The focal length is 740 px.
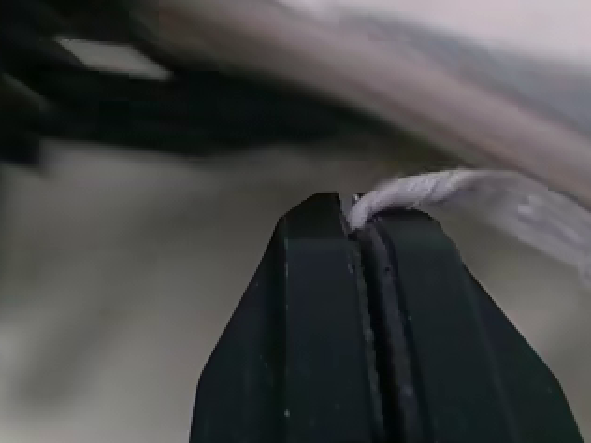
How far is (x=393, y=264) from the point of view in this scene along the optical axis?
0.243ft

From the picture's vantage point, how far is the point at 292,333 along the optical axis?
0.065 meters

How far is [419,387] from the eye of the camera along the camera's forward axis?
6.3 centimetres

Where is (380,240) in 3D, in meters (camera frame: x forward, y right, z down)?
(0.078, 0.009, 0.002)

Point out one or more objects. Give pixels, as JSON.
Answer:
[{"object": "pale pull cord", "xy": [504, 210]}]

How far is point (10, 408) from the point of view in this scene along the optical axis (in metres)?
0.140

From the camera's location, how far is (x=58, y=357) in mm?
144

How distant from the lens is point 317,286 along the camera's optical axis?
0.070 metres

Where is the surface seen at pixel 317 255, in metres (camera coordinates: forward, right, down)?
(0.074, 0.002, 0.003)

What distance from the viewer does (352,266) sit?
0.073m

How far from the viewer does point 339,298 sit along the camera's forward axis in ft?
0.226
